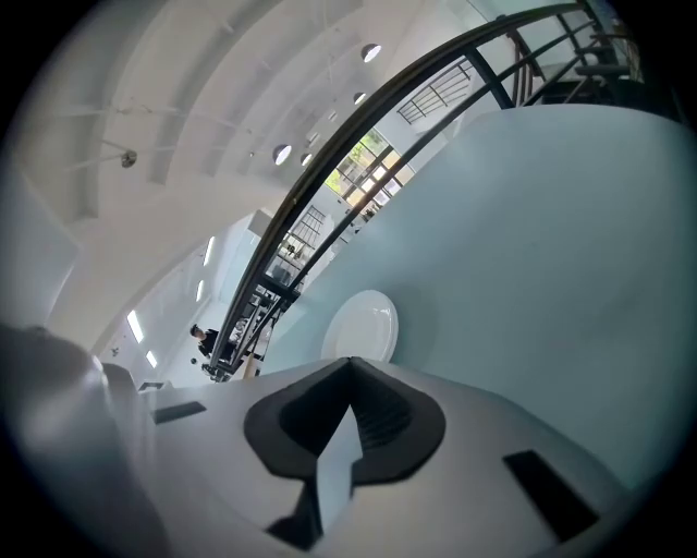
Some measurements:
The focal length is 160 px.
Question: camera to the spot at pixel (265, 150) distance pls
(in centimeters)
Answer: 400.8

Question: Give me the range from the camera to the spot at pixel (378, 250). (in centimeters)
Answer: 36.2

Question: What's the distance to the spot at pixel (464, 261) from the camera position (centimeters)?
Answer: 17.8

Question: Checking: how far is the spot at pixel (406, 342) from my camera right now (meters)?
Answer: 0.185

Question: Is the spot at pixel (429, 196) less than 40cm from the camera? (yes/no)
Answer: yes

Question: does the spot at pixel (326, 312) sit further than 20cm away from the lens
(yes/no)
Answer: yes

